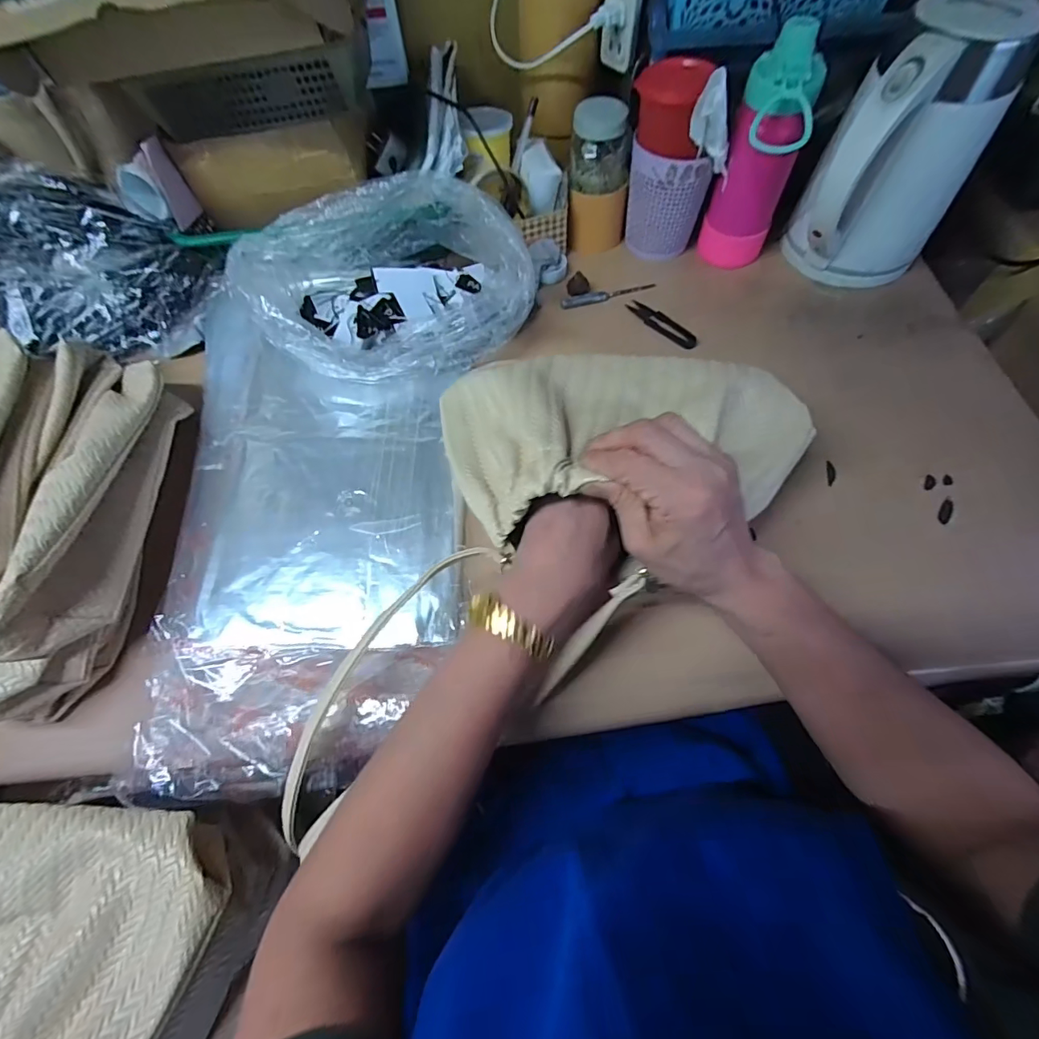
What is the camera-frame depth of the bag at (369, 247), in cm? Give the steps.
Edges: (219, 299), (529, 253)
Physical size parallel to the image plane: about 33.6 cm
Size in the image = sqrt((529 - 219)^2 + (299 - 253)^2) = 313 px
Focal length: about 470 px
Distance = focal length * physical size / size in the image = 470 * 33.6 / 313 = 50.5 cm
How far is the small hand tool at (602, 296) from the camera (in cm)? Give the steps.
Edges: (561, 304), (654, 285)
Physical size parallel to the image plane: about 11.6 cm
Size in the image = sqrt((654 - 561)^2 + (304 - 285)^2) = 95 px
Distance = focal length * physical size / size in the image = 470 * 11.6 / 95 = 57.4 cm
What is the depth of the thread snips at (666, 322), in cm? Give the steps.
Edges: (628, 302), (696, 345)
Physical size parallel to the image plane: about 9.4 cm
Size in the image = sqrt((696 - 628)^2 + (345 - 302)^2) = 80 px
Distance = focal length * physical size / size in the image = 470 * 9.4 / 80 = 55.2 cm
